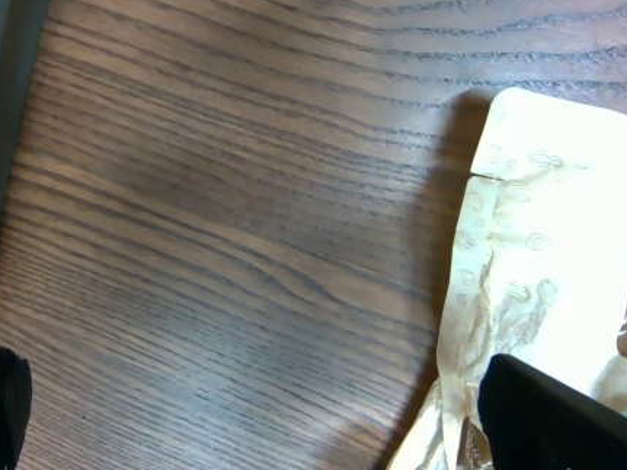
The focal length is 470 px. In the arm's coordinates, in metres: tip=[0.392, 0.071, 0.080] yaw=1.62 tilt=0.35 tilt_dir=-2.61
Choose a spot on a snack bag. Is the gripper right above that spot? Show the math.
Snack bag: at (581, 290)
Going straight down, the gripper lands at: (282, 267)
Error right in the picture ≈ 0.082 m
Error up in the picture ≈ 0.010 m (measured in the arm's xy plane; from this camera angle, the point appears below the landing spot)
Picture right, in the arm's axes = (cos(yaw), sin(yaw)) = (cos(1.62), sin(1.62)) = (-0.049, 0.999)
Picture up, in the arm's axes = (-sin(yaw), cos(yaw)) = (-0.999, -0.049)
Move = error right · picture right + error up · picture up = 0.082 · (-0.049, 0.999) + 0.010 · (-0.999, -0.049) = (-0.014, 0.081) m
Target = tip + move = (0.392, 0.071) + (-0.014, 0.081) = (0.378, 0.152) m
Distance to move = √((-0.014)² + 0.081²) = 0.082 m
Lined up (within 0.02 m)? 0.082 ≥ 0.02, so no
